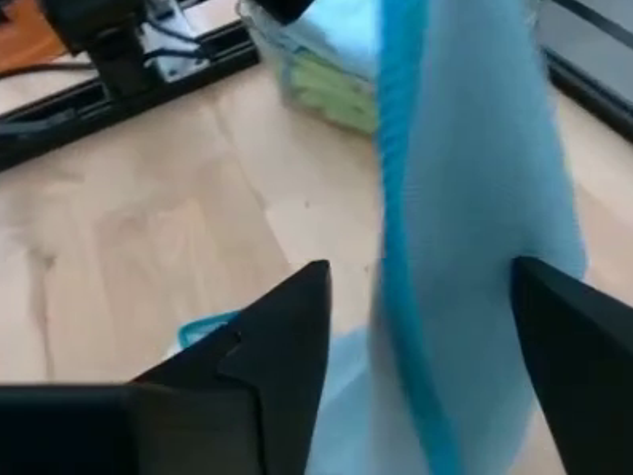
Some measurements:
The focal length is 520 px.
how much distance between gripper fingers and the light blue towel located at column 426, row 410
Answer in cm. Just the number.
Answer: 3
